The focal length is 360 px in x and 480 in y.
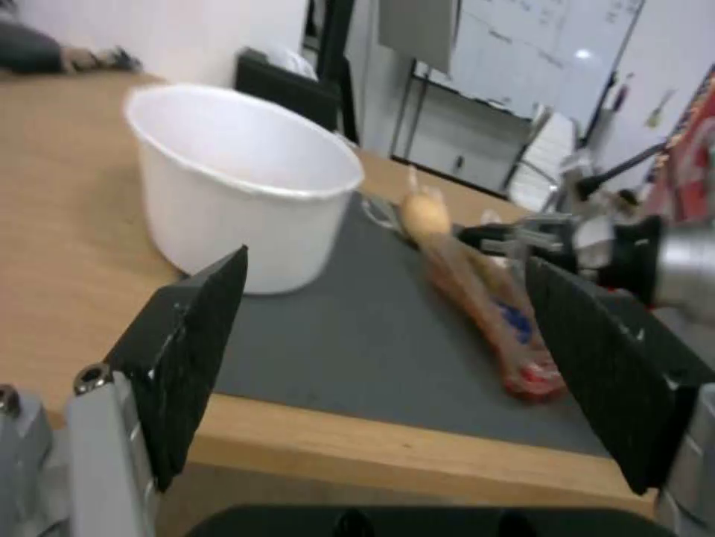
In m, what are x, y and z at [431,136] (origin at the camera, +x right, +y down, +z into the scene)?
(0.659, -0.878, 3.191)

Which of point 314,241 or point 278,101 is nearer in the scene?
point 314,241

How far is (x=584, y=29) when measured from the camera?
286.1 cm

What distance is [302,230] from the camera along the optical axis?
1.043ft

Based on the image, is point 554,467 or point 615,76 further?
point 615,76

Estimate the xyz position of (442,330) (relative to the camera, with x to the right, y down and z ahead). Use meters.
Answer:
(0.094, 0.051, 0.401)

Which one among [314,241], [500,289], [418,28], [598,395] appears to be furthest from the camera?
[418,28]

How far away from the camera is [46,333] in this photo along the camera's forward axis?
24.8 centimetres

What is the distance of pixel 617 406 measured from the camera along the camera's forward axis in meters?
0.084

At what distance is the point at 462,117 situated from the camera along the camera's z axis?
10.382ft

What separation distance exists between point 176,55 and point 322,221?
0.613m

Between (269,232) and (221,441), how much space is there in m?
0.127

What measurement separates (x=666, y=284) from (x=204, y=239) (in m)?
0.418

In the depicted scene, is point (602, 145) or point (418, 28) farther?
point (602, 145)

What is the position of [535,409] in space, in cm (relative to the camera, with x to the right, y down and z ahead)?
(17.8, 10.4, 35.8)

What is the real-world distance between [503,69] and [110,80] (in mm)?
2921

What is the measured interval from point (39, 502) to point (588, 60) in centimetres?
375.8

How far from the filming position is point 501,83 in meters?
2.916

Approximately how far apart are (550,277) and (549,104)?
11.520ft

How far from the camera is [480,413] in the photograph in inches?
12.91

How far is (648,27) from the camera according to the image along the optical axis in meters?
2.982

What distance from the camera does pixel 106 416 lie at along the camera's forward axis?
66 mm

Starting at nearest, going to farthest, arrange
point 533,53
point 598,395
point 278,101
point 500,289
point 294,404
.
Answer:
point 598,395 < point 294,404 < point 500,289 < point 278,101 < point 533,53
